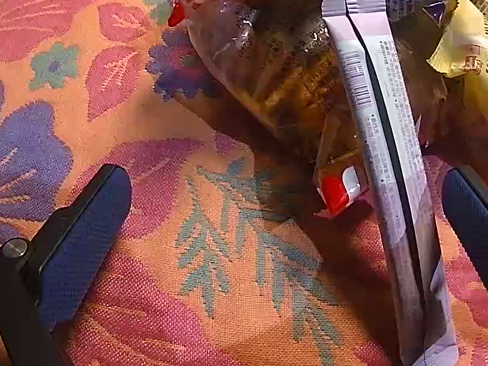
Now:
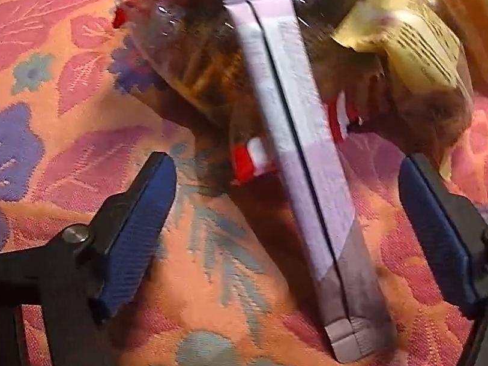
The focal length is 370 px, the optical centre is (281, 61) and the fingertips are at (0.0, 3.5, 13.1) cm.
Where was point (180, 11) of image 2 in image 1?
[250, 14]
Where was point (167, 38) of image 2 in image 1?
[236, 43]
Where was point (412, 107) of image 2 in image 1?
[481, 134]
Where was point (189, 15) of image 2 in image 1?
[261, 20]
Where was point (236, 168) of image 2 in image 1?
[324, 198]
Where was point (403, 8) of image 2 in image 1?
[482, 33]
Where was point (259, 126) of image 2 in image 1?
[353, 154]
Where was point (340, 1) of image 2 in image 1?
[414, 19]
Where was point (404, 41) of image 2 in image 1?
out of view
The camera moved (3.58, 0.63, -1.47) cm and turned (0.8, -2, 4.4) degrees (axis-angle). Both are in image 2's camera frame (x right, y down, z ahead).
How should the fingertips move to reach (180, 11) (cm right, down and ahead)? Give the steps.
In image 1: (250, 14)
Lens distortion: small
Corrected for the turn = (250, 14) rotated by (-0.8, 2, -4.4) degrees = (260, 21)
Parallax in x = 260 − 180 = 80 px
Pixels from centre = 260 − 281 = -21 px
Depth = (focal length × move right − pixels from centre × move ahead) ÷ parallax = (370 × 3.58 − (-21) × (-1.47)) ÷ 80 = (1324.6 − 30.87) ÷ 80 = 1293.73 ÷ 80 = 16.2 cm
Right of the camera ≈ -4.5 cm
Down from the camera ≈ -2.3 cm
Offset = (right, down, depth) − fingertips = (-4.5, -2.3, 16.2) − (0.0, 3.5, 13.1) = (-4.5, -5.8, 3.1) cm
Between the fingers? no
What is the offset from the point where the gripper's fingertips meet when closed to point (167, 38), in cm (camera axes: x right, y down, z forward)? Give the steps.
In image 1: (236, 43)
Lens distortion: small
Corrected for the turn = (236, 43) rotated by (-0.8, 2, -4.4) degrees = (248, 51)
Parallax in x = 248 − 167 = 81 px
Pixels from centre = 248 − 281 = -33 px
Depth = (focal length × move right − pixels from centre × move ahead) ÷ parallax = (370 × 3.58 − (-33) × (-1.47)) ÷ 81 = (1324.6 − 48.51) ÷ 81 = 1276.09 ÷ 81 = 15.8 cm
Right of the camera ≈ -5.0 cm
Down from the camera ≈ -1.0 cm
Offset = (right, down, depth) − fingertips = (-5.0, -1.0, 15.8) − (0.0, 3.5, 13.1) = (-5.0, -4.5, 2.7) cm
Between the fingers? no
